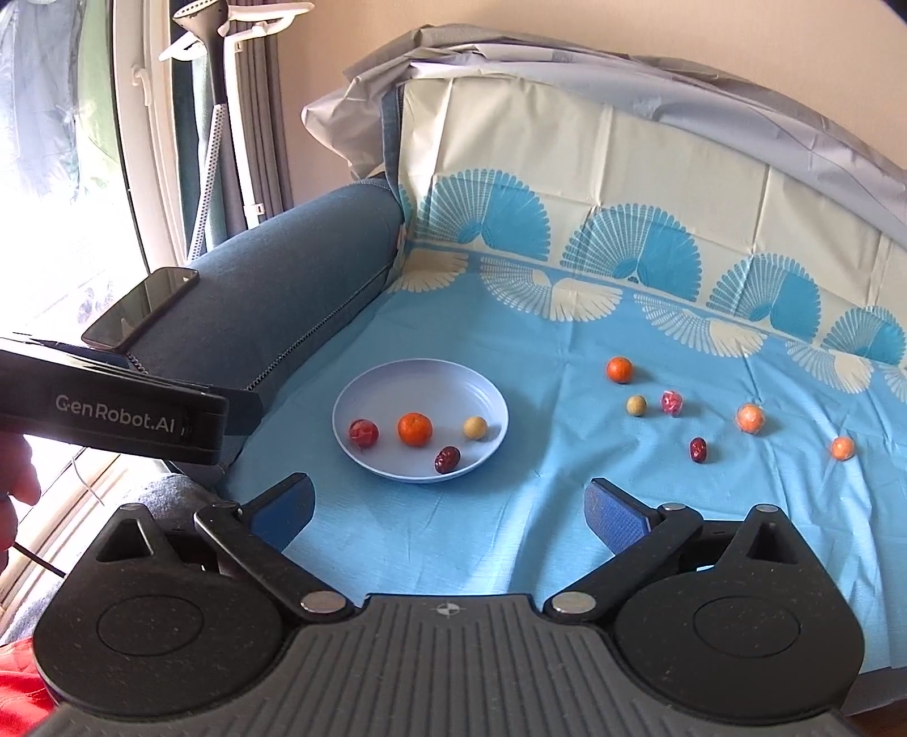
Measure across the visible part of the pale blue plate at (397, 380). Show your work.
Physical span ~ 19.8 cm
Edges: (331, 421), (508, 421)
Apparent span = 508 - 331 = 177 px
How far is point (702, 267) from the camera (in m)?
0.680
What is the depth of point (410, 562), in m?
0.359
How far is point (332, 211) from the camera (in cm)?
66.8
